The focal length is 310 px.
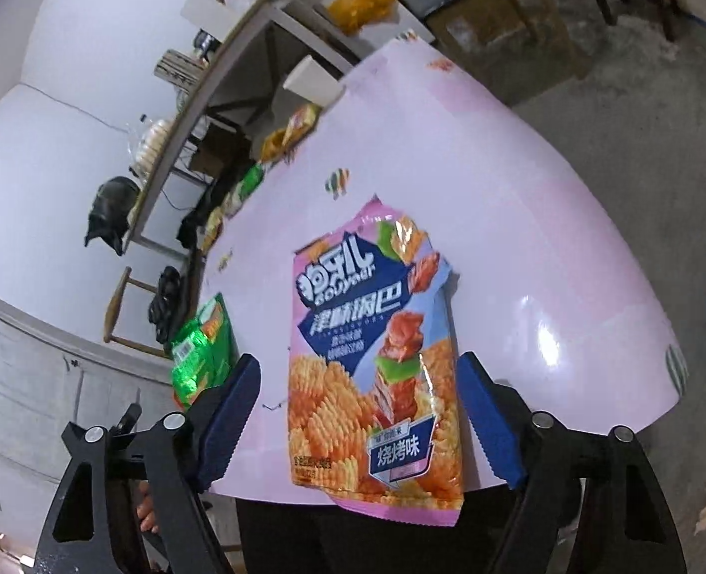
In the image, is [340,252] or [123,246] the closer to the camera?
[340,252]

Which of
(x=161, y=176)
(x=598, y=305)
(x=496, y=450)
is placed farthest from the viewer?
(x=161, y=176)

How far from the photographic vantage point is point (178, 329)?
0.99 meters

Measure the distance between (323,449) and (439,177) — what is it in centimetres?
20.0

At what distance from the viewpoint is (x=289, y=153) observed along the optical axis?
485 millimetres

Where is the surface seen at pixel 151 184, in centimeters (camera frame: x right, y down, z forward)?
(-71.2, -35.2, 86.7)

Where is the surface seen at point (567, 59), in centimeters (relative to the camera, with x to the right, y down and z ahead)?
(67.2, -71.1, 58.0)

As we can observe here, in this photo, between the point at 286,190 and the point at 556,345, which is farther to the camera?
the point at 286,190

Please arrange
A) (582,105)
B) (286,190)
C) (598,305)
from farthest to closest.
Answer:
(582,105) → (286,190) → (598,305)

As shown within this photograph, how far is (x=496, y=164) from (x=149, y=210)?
123.3cm

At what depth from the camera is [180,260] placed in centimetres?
124.9

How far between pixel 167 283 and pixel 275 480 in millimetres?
1077

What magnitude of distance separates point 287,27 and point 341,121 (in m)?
0.44

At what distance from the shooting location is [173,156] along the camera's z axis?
2.664 feet

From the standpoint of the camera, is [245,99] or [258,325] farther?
[245,99]

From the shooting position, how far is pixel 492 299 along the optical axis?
14.7 cm

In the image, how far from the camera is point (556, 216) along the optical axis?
0.14m

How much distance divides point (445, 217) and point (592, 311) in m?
0.11

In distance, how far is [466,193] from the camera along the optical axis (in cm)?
18.3

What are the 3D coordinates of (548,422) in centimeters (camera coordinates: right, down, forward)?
(5.2, 3.7, 6.5)

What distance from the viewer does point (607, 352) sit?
94 millimetres

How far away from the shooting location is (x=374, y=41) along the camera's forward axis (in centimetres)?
114.1

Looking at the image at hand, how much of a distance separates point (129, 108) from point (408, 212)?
248.9cm
